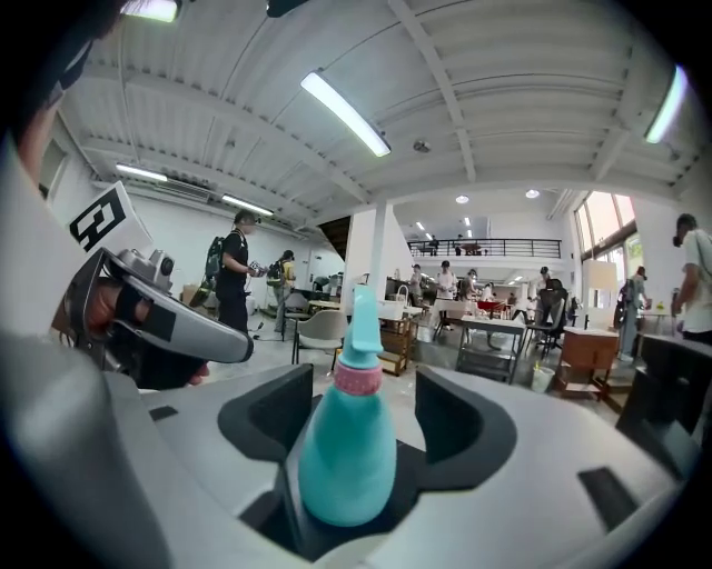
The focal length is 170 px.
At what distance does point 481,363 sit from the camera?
1.731m

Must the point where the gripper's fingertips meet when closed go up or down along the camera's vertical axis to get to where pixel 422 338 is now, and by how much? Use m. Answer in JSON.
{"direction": "down", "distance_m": 0.791}

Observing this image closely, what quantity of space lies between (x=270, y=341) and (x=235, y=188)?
3.038 metres

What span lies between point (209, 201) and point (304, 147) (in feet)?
11.196

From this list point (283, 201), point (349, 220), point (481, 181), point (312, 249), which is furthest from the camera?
point (312, 249)

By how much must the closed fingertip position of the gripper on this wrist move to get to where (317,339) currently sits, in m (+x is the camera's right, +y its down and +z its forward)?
(-0.380, 0.467, 1.413)

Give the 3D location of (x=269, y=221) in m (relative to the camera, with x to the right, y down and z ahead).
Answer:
(-2.563, -1.814, 4.359)

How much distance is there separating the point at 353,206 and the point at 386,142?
5.858 feet

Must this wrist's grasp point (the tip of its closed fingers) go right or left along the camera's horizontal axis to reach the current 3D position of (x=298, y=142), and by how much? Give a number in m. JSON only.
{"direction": "left", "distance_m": 0.817}

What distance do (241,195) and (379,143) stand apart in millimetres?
3237

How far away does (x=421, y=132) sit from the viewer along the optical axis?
1.520 metres

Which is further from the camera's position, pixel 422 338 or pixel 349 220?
pixel 349 220

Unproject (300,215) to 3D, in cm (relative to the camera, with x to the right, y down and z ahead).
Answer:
(-147.5, -177.8, 399.4)

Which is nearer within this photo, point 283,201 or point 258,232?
point 283,201

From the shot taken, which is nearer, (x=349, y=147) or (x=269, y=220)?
(x=349, y=147)

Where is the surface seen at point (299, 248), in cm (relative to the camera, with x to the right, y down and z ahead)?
(-187.7, -115.4, 513.6)

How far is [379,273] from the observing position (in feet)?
9.116

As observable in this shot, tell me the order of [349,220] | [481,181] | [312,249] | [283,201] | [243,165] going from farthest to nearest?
[312,249], [349,220], [283,201], [243,165], [481,181]

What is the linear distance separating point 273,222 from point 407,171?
3891 mm

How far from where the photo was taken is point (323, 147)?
1951 millimetres

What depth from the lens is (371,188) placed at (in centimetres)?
289.2

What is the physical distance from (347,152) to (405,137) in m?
0.838

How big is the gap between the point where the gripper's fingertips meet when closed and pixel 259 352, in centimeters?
247.5

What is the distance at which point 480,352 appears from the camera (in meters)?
1.777

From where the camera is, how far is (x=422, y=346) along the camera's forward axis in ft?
7.695

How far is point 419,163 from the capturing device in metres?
2.061

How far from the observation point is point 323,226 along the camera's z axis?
4.631 meters
